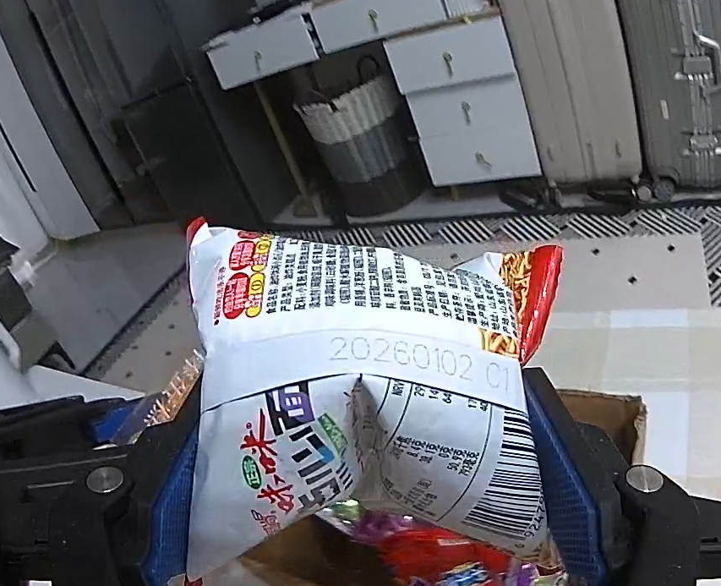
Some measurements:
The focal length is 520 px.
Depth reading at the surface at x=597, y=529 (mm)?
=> 67
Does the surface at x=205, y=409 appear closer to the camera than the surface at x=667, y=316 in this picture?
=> Yes
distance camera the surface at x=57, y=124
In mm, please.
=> 2419
